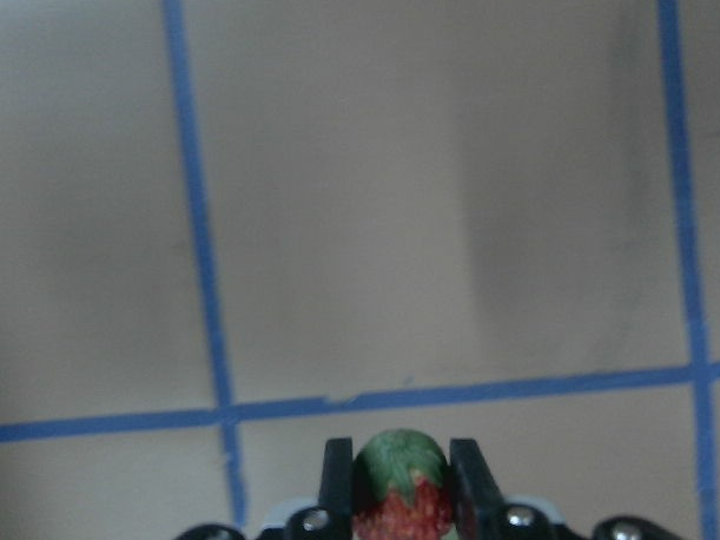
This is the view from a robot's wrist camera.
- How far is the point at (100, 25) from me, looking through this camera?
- 10.8 inches
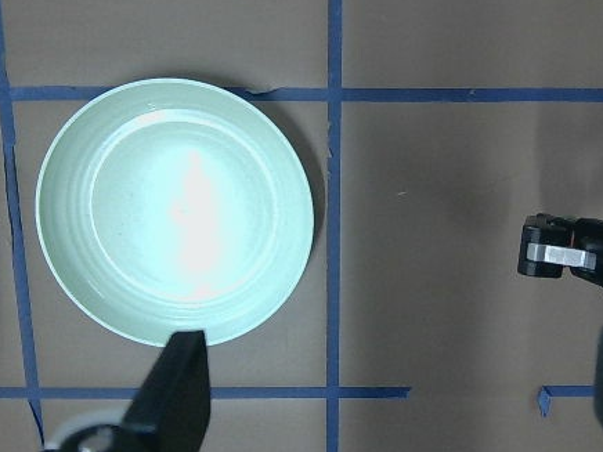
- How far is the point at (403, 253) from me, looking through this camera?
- 19.2 inches
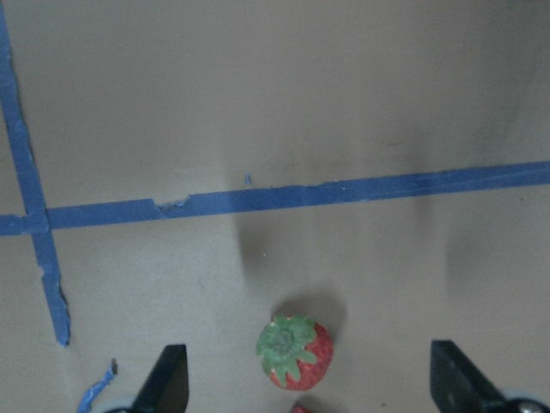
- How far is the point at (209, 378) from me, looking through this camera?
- 7.7 inches
